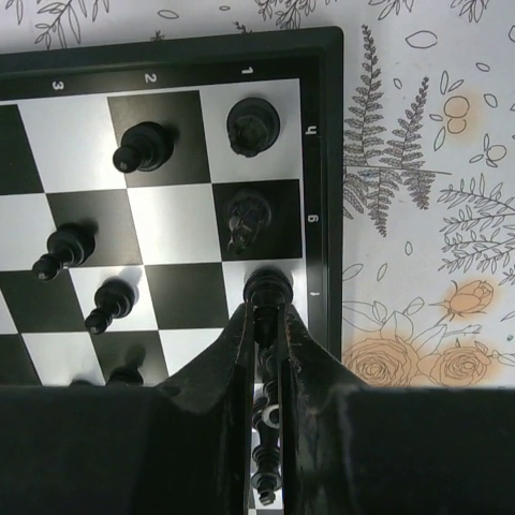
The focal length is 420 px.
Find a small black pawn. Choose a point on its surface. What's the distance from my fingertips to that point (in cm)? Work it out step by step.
Where the fingertips would meet: at (264, 316), depth ~ 14.9 cm
Small black pawn: at (147, 147), depth ~ 13.7 cm
Forward = object depth - fingertip depth = 13.7 - 14.9 = -1.2 cm
Right of the fingertips ~ -3.8 cm
Down from the fingertips ~ -5.7 cm
Straight-line distance = sqrt(forward**2 + right**2 + down**2) = sqrt((-1.2)**2 + (-3.8)**2 + (-5.7)**2) = 7.0 cm
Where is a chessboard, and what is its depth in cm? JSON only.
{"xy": [23, 131], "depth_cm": 14.6}
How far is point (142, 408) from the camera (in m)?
0.040
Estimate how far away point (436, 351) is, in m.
0.201
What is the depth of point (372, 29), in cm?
14.1
